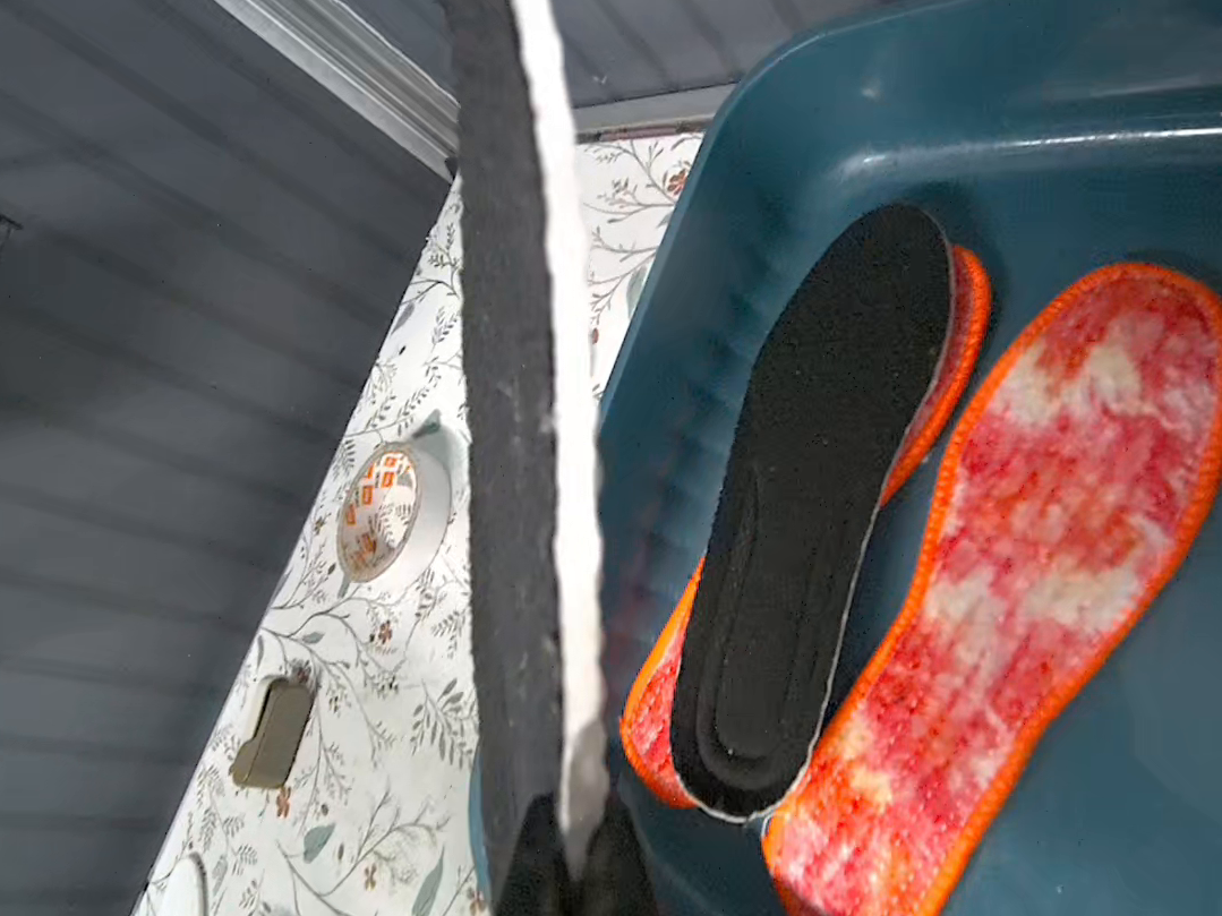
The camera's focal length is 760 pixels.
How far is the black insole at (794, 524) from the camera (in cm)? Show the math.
Physical span ≈ 23.5 cm
Opposite edges: (704, 805), (897, 205)
Apparent span = √((897 - 704)² + (805 - 205)²) = 630 px
Distance = focal length × physical span / apparent span = 760 × 23.5 / 630 = 28.3 cm
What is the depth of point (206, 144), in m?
0.59
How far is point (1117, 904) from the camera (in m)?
0.21
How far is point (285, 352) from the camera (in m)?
0.65
